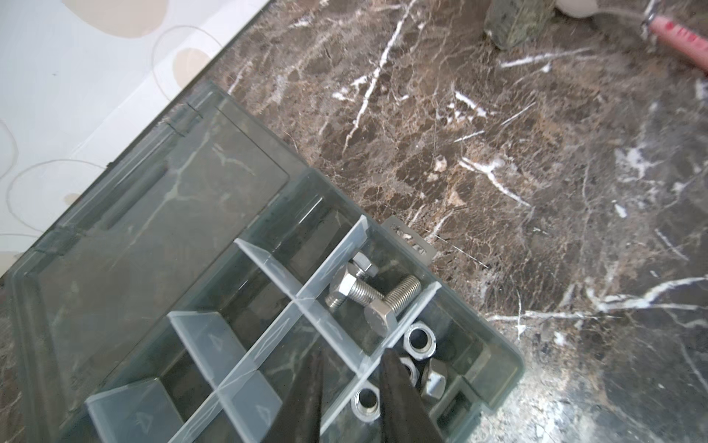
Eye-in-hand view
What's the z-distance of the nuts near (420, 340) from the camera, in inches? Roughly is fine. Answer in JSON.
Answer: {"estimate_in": 8}
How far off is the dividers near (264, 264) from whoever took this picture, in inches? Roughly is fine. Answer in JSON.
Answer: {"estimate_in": 7}
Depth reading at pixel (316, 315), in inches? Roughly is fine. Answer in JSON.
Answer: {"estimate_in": 7}
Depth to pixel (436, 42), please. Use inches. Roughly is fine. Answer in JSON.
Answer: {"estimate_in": 11}
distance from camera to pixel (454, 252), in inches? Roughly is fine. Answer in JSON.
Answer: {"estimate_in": 9}
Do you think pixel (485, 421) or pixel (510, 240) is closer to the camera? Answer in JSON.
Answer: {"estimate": "pixel (485, 421)"}
